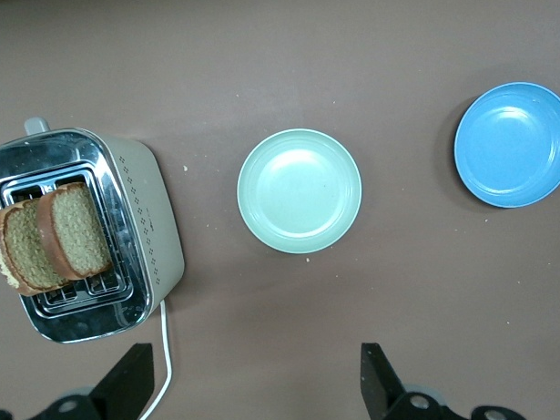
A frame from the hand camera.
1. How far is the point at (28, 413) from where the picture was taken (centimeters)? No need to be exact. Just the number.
62
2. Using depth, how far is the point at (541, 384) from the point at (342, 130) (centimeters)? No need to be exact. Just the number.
59
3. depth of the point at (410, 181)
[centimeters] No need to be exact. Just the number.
59
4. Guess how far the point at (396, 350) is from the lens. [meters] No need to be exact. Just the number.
0.62
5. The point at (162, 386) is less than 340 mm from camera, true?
Nope
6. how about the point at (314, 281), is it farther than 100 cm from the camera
Nope
